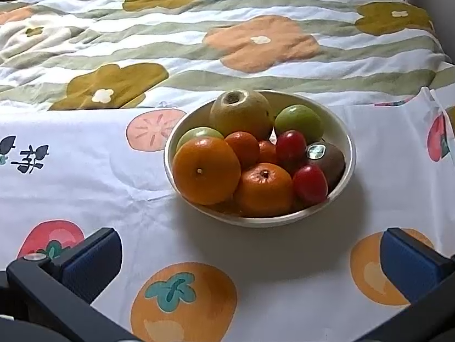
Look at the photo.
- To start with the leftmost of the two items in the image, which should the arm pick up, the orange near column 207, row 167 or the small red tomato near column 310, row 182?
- The orange
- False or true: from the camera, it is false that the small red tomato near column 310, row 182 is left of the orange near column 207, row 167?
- True
